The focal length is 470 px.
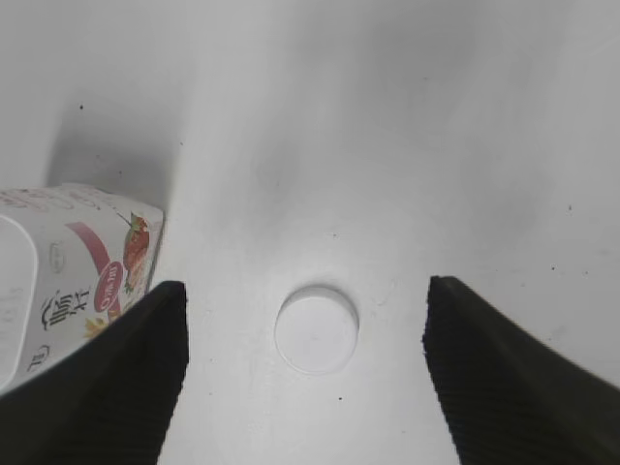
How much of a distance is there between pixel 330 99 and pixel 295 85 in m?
0.02

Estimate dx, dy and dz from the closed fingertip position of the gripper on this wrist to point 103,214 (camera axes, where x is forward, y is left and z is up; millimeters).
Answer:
(60, 78, 26)

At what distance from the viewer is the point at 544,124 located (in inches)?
8.15

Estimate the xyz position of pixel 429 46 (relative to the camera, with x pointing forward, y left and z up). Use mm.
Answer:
(207, -51, 73)

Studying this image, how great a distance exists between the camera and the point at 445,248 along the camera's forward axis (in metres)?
0.22

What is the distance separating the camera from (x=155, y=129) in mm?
222

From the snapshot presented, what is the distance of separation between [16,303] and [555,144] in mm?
210

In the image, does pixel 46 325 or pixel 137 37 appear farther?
pixel 137 37

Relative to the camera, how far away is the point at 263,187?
0.726 feet

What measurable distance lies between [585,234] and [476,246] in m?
0.05

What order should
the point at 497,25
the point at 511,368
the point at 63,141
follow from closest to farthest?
the point at 511,368
the point at 497,25
the point at 63,141

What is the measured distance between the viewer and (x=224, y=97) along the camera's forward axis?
0.22 m

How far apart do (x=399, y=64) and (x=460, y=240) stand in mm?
83

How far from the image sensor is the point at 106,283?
0.583ft

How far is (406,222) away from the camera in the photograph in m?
0.22

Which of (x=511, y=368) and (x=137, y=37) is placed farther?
(x=137, y=37)

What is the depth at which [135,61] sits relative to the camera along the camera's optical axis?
0.22m

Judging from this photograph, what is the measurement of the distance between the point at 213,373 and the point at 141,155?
0.363 ft

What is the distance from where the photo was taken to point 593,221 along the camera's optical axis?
0.691 ft

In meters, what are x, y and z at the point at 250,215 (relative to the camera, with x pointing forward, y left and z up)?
(0.223, 0.029, 0.000)

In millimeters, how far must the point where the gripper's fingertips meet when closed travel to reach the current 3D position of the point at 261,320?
113

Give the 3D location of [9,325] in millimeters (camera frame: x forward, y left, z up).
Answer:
(137, 87, -32)

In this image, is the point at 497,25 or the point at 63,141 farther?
the point at 63,141

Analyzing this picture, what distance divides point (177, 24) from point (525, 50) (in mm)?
152

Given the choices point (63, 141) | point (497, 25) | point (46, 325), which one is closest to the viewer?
point (46, 325)

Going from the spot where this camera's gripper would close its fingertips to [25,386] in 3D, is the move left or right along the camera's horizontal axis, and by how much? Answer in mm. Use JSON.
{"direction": "left", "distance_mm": 44}

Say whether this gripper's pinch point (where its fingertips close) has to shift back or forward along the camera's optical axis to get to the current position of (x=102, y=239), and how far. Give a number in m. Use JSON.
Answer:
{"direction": "forward", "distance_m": 0.051}
